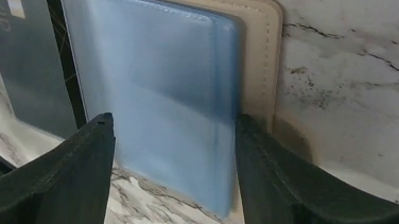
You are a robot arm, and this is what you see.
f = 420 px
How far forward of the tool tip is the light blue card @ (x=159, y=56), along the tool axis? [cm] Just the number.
2.0

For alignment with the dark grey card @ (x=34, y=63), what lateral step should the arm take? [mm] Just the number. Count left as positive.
+66

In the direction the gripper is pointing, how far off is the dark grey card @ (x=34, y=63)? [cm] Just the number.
4.5

